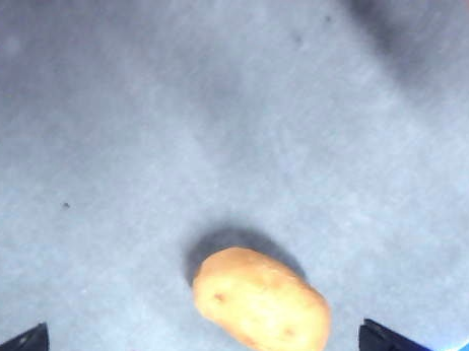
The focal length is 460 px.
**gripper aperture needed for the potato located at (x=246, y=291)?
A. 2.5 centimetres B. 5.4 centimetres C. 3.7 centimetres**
B

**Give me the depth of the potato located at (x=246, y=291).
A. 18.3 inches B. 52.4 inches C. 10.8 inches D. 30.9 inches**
C

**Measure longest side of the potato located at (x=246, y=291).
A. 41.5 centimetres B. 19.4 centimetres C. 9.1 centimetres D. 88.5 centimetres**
C

